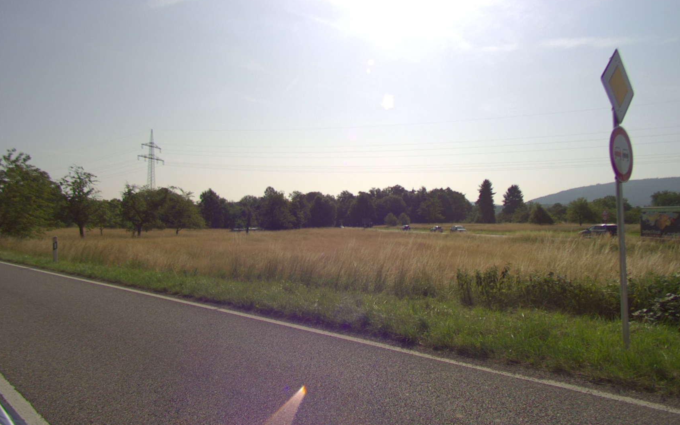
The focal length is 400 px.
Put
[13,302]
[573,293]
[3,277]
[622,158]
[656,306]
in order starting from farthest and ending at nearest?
[3,277]
[13,302]
[573,293]
[656,306]
[622,158]

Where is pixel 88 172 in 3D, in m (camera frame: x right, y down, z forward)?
(-27.06, -4.16, 42.06)

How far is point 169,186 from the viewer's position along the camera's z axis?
55469 mm

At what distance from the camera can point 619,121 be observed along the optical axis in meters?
4.37

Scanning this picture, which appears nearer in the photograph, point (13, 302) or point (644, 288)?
point (644, 288)

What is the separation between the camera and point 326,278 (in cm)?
941

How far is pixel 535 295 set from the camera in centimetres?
685

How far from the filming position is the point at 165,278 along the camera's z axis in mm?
9220

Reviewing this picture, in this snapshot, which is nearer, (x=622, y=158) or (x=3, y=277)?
(x=622, y=158)

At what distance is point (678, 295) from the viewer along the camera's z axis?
6.14 meters

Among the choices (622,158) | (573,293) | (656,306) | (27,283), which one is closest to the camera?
(622,158)

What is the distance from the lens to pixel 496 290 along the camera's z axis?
719 cm

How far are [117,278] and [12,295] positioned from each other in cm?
212

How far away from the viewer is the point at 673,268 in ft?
20.8

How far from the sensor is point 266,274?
950 cm

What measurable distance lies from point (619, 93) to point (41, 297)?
9866 millimetres

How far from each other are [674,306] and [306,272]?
6.47m

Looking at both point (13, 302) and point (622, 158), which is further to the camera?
point (13, 302)

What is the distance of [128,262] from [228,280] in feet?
17.0

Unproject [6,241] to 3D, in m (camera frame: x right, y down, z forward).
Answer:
(-19.41, 1.63, 22.48)

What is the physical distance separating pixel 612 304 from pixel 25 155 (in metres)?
34.8

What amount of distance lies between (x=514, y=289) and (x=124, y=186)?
5125cm

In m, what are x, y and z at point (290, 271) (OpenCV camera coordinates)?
(-1.18, 1.35, 9.35)
